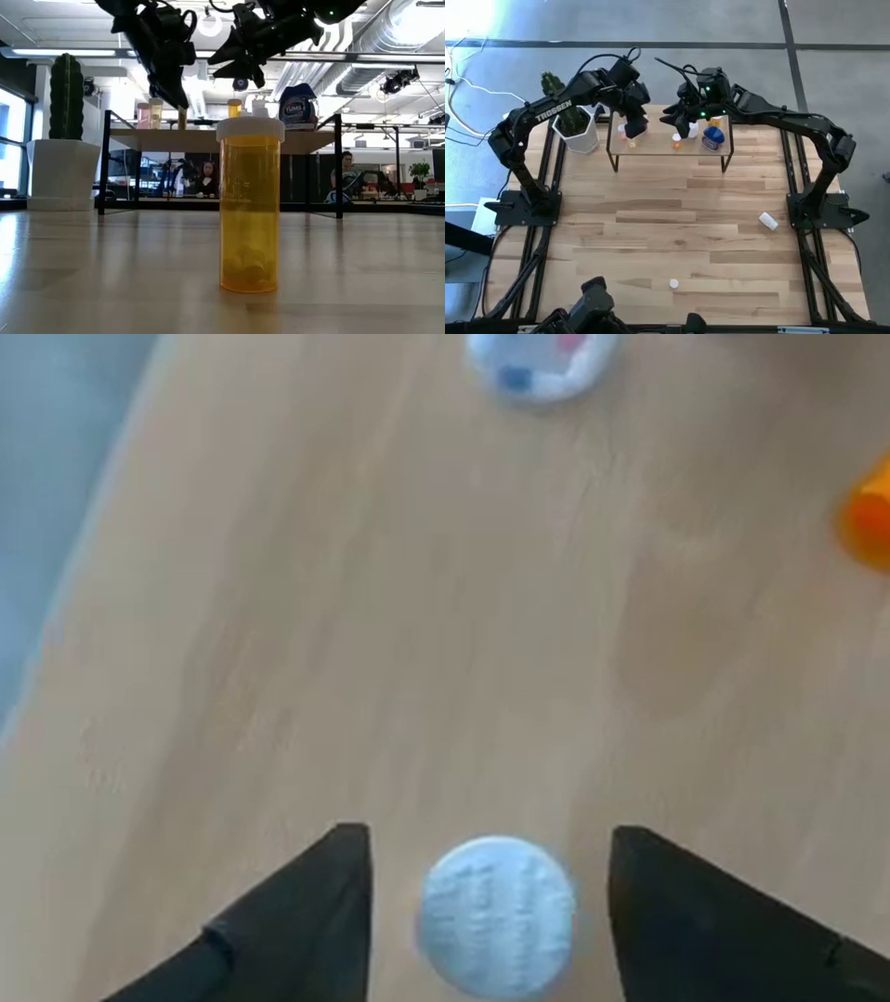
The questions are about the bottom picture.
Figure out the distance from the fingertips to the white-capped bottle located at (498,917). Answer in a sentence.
The distance from the fingertips to the white-capped bottle located at (498,917) is 1.3 cm.
